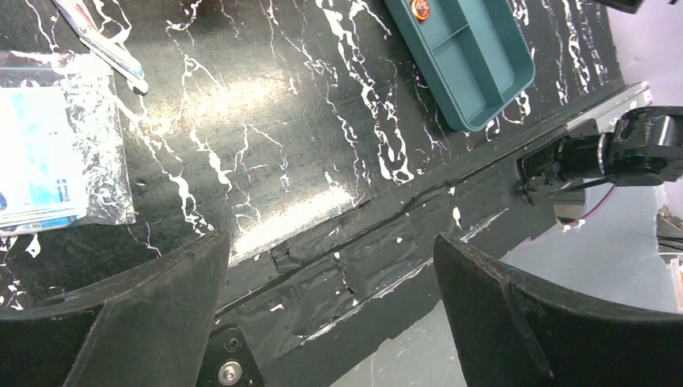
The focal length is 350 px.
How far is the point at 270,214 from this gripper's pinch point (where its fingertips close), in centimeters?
17.9

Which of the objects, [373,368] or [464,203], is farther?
[464,203]

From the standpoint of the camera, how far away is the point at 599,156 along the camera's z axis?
1.459 ft

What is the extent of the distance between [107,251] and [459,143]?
380mm

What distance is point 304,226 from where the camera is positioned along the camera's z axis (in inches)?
13.19

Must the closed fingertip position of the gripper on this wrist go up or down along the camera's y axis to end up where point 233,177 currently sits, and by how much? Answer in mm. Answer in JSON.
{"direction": "up", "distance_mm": 34}

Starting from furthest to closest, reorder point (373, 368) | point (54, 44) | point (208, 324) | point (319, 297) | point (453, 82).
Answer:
point (453, 82)
point (373, 368)
point (319, 297)
point (54, 44)
point (208, 324)

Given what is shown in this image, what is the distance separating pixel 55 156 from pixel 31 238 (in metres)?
0.060

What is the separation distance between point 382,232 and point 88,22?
314mm

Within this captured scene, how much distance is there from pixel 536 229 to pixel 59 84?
0.556 m

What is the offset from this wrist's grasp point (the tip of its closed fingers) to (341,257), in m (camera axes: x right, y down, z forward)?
(0.008, 0.044, 0.207)

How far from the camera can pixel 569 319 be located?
64 mm

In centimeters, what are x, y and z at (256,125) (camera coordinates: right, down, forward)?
(-7.1, -6.4, 31.3)

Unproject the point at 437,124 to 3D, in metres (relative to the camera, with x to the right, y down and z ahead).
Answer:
(0.121, -0.085, 0.410)

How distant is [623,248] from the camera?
605mm

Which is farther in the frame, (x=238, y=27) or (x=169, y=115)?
(x=238, y=27)

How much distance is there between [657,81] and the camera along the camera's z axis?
613 mm

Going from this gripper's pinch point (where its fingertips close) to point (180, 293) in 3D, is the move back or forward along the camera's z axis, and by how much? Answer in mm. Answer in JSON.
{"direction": "back", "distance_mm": 47}

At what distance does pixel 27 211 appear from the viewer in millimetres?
230

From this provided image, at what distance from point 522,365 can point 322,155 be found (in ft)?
0.917

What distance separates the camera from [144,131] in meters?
0.272

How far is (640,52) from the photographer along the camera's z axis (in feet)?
2.014

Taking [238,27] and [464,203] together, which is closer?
[238,27]

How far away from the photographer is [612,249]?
1.929 feet

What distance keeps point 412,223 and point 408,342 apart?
13.3cm

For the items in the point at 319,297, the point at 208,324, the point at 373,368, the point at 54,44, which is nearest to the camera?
the point at 208,324

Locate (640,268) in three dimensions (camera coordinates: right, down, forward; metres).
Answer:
(0.563, 0.131, 0.634)
